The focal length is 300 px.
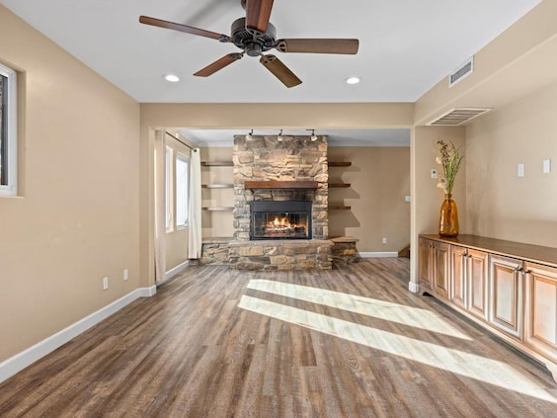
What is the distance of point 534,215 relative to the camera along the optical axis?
9.19 ft

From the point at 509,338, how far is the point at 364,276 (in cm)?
254

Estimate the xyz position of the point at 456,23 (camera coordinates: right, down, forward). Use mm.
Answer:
(1312, -1365, 2144)

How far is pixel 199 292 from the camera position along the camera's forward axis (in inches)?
158

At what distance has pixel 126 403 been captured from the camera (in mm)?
1745

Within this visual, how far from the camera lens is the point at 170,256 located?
4.93 metres

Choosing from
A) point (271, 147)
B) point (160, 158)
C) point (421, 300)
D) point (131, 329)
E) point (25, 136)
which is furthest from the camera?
point (271, 147)

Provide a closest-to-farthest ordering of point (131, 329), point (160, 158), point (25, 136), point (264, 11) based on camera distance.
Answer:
point (264, 11)
point (25, 136)
point (131, 329)
point (160, 158)

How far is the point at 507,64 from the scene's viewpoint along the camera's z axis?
7.32ft

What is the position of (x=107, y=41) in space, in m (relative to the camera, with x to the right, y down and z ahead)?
(-1.38, -1.36, 2.45)

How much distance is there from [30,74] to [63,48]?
1.53ft

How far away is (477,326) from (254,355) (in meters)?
2.11

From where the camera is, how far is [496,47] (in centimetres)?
234

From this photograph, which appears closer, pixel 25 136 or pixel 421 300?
pixel 25 136

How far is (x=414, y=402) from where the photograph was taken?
1.70m

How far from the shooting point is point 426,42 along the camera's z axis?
2.41 metres

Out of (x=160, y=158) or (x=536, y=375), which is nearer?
(x=536, y=375)

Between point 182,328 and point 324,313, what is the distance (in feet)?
4.66

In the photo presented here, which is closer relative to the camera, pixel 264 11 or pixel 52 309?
pixel 264 11

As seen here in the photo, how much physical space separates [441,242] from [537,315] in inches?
50.7

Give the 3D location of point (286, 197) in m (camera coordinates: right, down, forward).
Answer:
(0.17, -0.23, 5.86)

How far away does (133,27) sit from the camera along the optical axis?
2258 mm

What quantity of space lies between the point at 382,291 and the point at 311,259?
1603 millimetres
